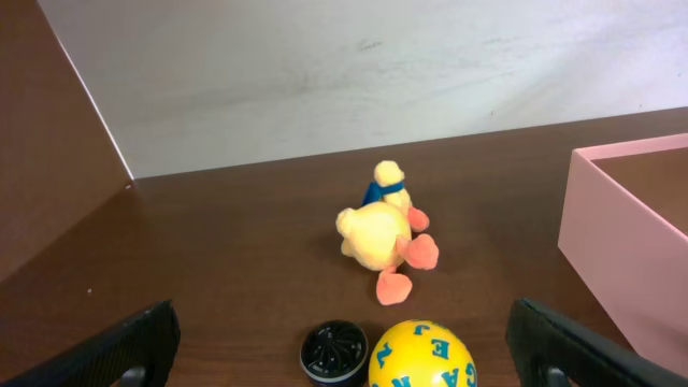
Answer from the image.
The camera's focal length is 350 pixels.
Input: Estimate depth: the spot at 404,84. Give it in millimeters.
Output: The depth of the spot at 404,84 is 573 mm.
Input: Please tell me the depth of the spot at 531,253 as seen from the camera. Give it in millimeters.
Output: Looking through the camera, the spot at 531,253 is about 335 mm away.
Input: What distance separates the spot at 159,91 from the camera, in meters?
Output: The spot at 159,91 sits 0.627 m from the camera.
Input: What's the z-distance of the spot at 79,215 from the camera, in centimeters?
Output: The estimated depth of the spot at 79,215 from the camera is 60.2 cm.
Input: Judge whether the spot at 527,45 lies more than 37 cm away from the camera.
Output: Yes
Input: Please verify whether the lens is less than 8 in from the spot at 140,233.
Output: No
